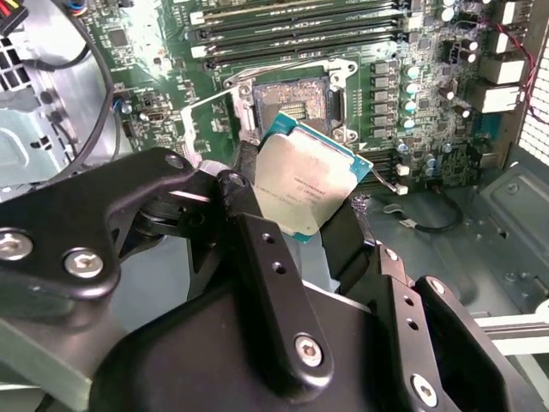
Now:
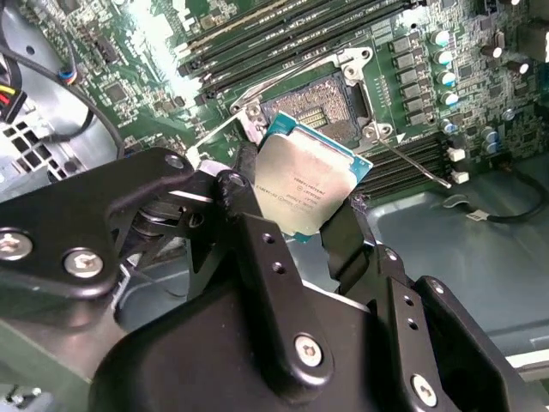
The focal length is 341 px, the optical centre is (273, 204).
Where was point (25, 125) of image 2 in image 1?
[9, 43]
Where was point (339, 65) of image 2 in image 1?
[327, 71]
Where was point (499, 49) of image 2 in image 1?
[452, 93]
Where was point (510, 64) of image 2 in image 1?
[457, 108]
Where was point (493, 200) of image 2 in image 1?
[422, 213]
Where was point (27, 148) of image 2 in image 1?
[8, 66]
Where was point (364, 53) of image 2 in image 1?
[350, 66]
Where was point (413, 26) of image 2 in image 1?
[394, 55]
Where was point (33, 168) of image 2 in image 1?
[11, 88]
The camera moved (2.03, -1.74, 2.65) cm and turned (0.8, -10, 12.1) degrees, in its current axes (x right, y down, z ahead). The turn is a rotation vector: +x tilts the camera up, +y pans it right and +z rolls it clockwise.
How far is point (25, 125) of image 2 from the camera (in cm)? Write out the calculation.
In image 1: (9, 43)
Lens distortion: small
With the camera's turn undone = (9, 43) rotated by (-0.8, 10, -12.1) degrees = (71, 113)
Disparity in x = 71 − 25 = 46 px
Pixels from centre = 71 − 273 = -202 px
Depth = (focal length × move right − pixels from centre × move ahead) / disparity = (341 × 2.03 − (-202) × 2.65) / 46 = (692.23 − (-535.3)) / 46 = 1227.53 / 46 = 26.7 cm
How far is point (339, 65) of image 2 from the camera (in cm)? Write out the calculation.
In image 1: (327, 71)
Lens distortion: small
With the camera's turn undone = (327, 71) rotated by (-0.8, 10, -12.1) degrees = (359, 57)
Disparity in x = 359 − 339 = 20 px
Pixels from centre = 359 − 273 = 86 px
Depth = (focal length × move right − pixels from centre × move ahead) / disparity = (341 × 2.03 − 86 × 2.65) / 20 = (692.23 − 227.9) / 20 = 464.33 / 20 = 23.2 cm
